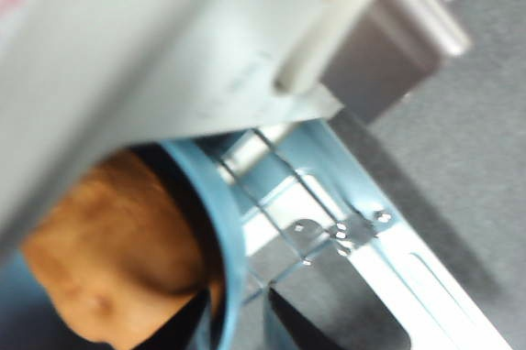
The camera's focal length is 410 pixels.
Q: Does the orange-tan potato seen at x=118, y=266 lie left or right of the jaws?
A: Left
